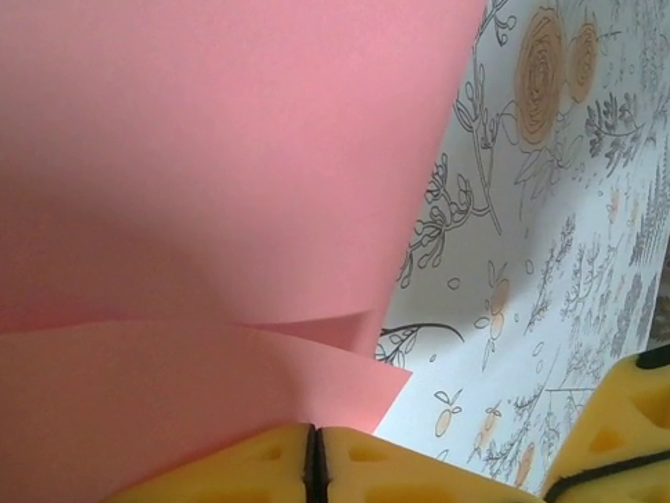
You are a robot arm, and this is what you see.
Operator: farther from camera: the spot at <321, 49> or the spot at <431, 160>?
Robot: spot at <431, 160>
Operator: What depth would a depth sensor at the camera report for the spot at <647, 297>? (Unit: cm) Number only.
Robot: 42.4
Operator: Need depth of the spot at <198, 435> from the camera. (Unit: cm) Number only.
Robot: 7.6
